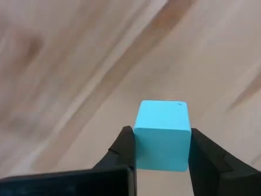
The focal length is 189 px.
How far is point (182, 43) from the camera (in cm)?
14.3
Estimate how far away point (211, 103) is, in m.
0.168
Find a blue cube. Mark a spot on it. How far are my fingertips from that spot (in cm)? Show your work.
Where the fingertips would meet: pixel (169, 139), depth ~ 11.0 cm
Blue cube: pixel (162, 135), depth ~ 9.5 cm
Forward = object depth - fingertip depth = 9.5 - 11.0 = -1.5 cm
Right of the fingertips ~ -0.5 cm
Down from the fingertips ~ -0.4 cm
Total distance = sqrt(forward**2 + right**2 + down**2) = sqrt((-1.5)**2 + (-0.5)**2 + (-0.4)**2) = 1.6 cm
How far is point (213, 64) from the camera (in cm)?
15.4
